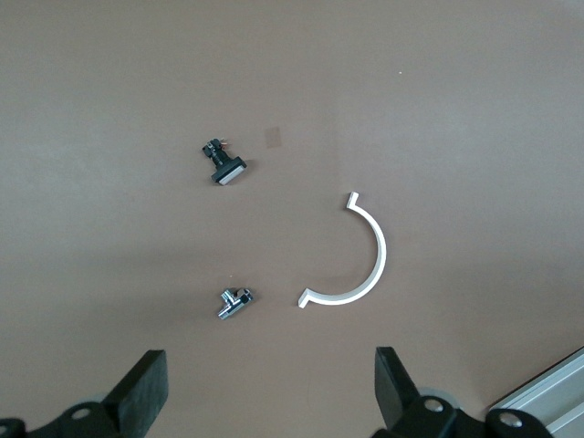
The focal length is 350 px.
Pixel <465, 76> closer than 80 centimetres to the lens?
yep
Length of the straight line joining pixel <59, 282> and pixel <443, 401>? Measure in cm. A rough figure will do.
61 centimetres
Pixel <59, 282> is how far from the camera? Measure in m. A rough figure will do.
0.55 metres
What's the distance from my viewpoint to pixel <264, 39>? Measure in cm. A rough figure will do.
52 centimetres
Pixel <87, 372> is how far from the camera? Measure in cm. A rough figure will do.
57 centimetres
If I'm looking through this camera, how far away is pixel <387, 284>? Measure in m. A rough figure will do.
0.56 metres
